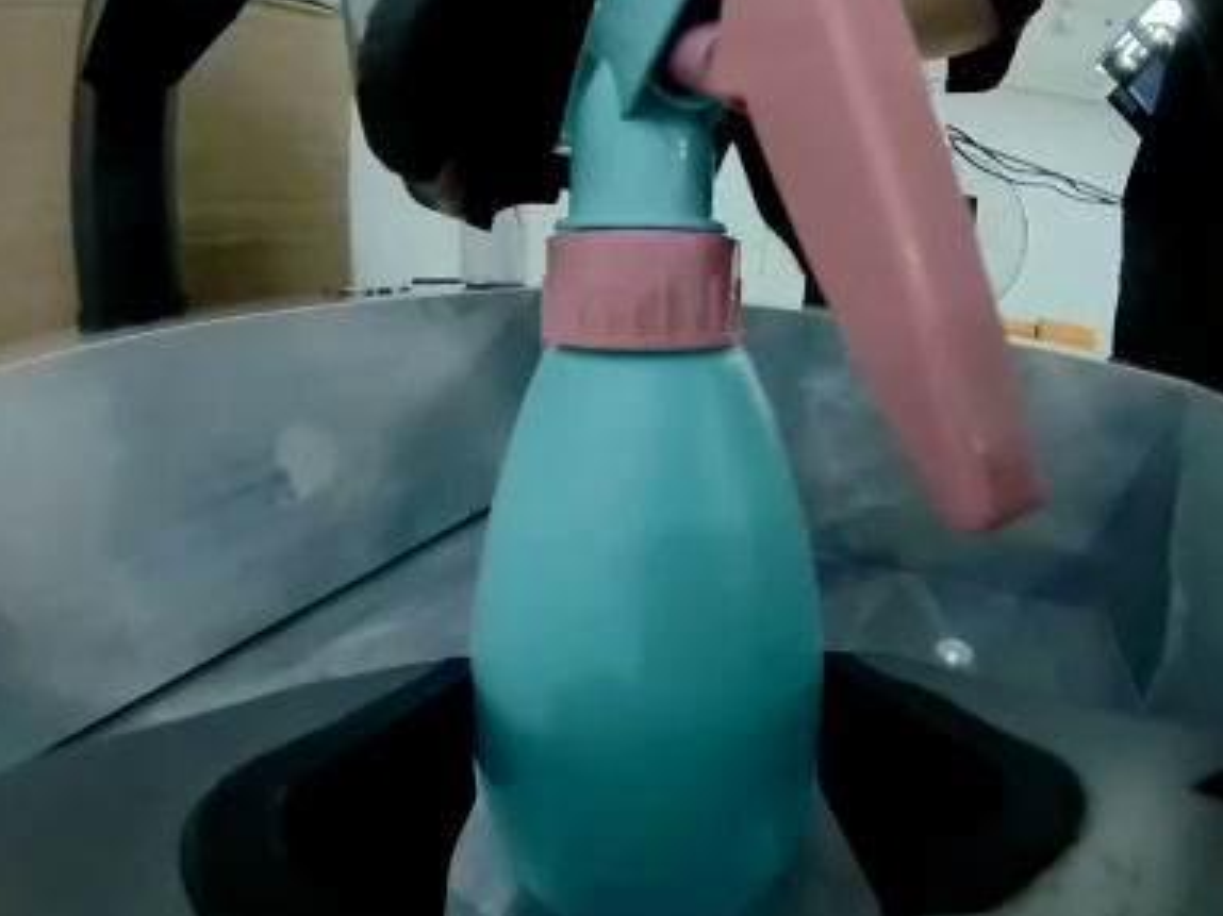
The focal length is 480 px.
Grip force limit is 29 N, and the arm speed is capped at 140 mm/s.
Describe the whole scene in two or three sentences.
A teal spray bottle with a pink collar and a pink trigger stands upright in the centre, between dark gripper jaws at the bottom of the view. Behind it is a curved, greyish surface with a raised rim. Further back are brown panels on the left, a pale wall with dark cables on the right, and dark shapes near the top.

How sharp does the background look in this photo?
Soft and slightly blurry

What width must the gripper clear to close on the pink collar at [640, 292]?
Roughly 0.6 inches.

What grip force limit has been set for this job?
The grip force limit is 29 N.

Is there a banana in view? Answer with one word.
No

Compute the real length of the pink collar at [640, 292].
Roughly 1.0 inches.

